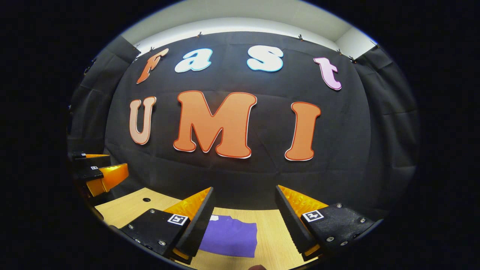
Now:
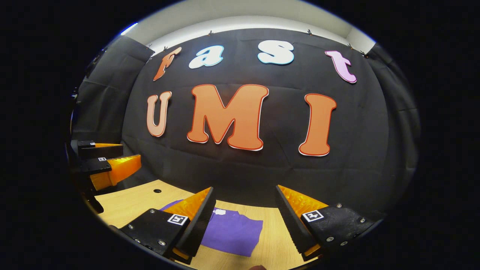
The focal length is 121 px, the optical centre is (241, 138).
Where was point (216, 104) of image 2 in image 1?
[203, 112]
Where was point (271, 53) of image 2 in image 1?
[261, 59]
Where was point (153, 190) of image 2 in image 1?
[143, 199]
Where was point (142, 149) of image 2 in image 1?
[126, 157]
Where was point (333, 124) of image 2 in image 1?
[318, 130]
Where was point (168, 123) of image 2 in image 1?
[153, 130]
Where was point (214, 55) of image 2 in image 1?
[202, 59]
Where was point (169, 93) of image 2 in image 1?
[153, 98]
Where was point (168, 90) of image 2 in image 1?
[152, 95]
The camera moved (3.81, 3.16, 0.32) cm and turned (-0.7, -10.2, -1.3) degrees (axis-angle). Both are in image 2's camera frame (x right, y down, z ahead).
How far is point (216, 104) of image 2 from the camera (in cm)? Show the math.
In image 1: (203, 112)
Lens distortion: too large to triangulate
Depth by eye ≈ 48.3 cm
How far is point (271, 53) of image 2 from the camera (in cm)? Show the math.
In image 1: (261, 59)
Lens distortion: too large to triangulate
Depth by eye ≈ 41.3 cm
